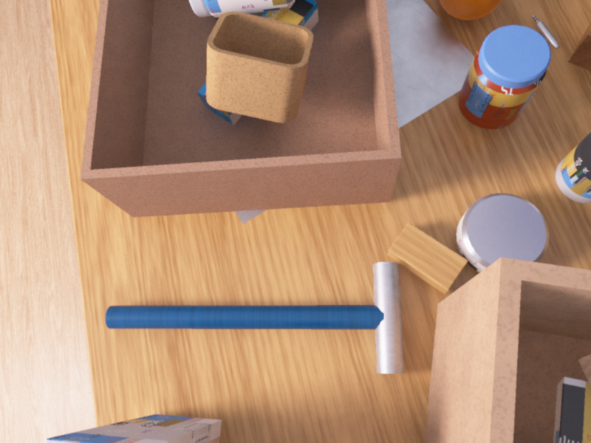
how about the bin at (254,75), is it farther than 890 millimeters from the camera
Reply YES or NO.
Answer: NO
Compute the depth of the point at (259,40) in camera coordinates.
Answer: 542 millimeters
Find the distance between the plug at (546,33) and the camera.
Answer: 584 millimeters
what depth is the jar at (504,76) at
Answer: 471 millimeters
